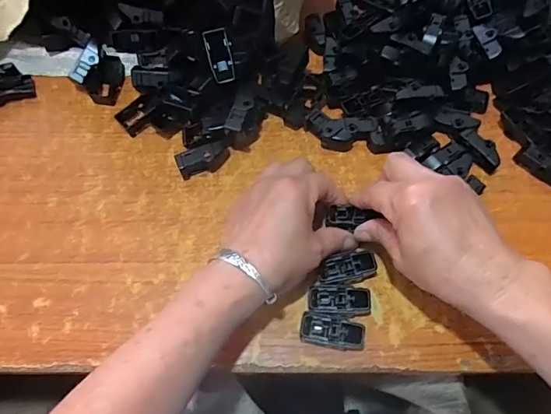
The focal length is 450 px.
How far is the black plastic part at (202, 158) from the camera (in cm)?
42.2
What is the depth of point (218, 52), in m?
0.429
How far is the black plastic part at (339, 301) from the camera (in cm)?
36.6
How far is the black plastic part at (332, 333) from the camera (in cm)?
35.5
